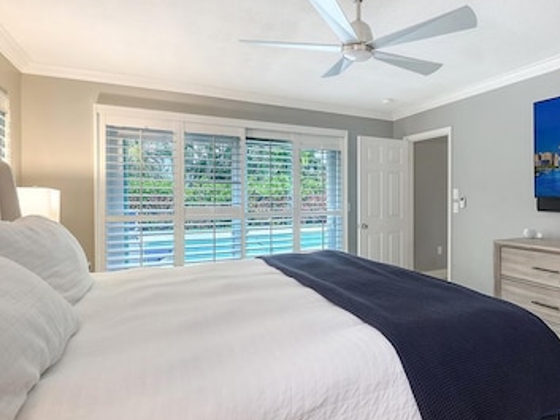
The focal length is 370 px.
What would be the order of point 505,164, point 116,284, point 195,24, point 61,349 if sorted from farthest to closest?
point 505,164 > point 195,24 > point 116,284 > point 61,349

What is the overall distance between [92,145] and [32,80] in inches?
27.5

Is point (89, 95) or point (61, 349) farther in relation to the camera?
point (89, 95)

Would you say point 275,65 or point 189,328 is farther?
point 275,65

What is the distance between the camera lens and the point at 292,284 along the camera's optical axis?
1.91 meters

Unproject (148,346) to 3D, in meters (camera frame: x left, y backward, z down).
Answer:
(0.37, -1.21, 0.40)

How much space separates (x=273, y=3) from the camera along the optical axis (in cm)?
226

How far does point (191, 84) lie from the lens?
4.06 m

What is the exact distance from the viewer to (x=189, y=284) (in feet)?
6.59

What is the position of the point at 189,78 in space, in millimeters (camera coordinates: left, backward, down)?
(813, -3862, -1277)

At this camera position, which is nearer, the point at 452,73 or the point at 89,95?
the point at 452,73

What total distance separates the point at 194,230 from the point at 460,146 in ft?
9.77

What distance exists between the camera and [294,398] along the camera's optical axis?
94 cm

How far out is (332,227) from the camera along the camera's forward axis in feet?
15.4

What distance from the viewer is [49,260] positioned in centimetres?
173

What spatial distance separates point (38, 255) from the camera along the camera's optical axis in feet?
5.54

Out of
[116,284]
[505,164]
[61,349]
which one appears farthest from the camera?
[505,164]

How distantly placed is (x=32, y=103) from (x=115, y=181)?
2.98ft

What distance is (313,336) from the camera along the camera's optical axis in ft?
3.83

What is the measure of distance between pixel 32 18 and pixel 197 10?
113 centimetres

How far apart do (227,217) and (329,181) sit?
1336mm

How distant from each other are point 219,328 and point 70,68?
341 cm

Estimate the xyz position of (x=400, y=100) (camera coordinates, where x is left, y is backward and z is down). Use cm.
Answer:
(-147, -426, -132)
